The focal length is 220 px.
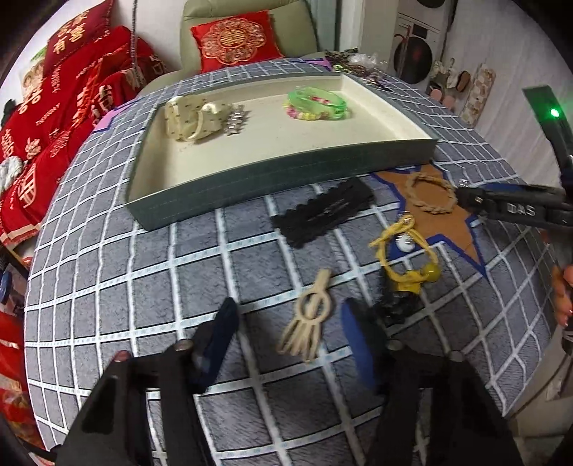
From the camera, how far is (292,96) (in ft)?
0.726

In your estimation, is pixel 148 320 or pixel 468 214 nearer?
pixel 148 320

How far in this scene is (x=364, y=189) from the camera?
0.162 metres

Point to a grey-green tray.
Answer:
(286, 172)

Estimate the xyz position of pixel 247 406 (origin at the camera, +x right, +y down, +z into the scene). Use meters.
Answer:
(-0.023, 0.088, 0.097)

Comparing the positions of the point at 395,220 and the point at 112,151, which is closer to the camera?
the point at 395,220

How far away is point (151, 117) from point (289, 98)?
17.5 cm

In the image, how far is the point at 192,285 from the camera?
13.3 centimetres

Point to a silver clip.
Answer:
(235, 121)

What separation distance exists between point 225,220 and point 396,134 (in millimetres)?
226

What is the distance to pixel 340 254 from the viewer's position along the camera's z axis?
0.145 m

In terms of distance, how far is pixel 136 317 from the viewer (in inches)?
4.73

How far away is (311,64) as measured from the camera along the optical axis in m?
0.405

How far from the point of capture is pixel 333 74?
271 millimetres

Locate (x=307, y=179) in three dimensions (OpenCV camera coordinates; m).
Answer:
(0.014, -0.052, 0.170)

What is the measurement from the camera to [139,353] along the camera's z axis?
0.354ft

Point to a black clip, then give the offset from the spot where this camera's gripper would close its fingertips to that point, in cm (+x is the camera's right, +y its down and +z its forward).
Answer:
(322, 212), offset (2.4, -5.9, 2.5)

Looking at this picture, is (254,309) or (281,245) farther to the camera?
(281,245)

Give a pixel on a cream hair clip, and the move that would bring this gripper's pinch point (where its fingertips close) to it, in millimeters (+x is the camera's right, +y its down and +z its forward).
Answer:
[309,315], offset (12, 6, -8)

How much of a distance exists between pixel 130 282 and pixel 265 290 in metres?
0.104

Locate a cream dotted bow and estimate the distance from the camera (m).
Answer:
(193, 118), 0.188 m

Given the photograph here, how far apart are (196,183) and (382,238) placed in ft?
0.427
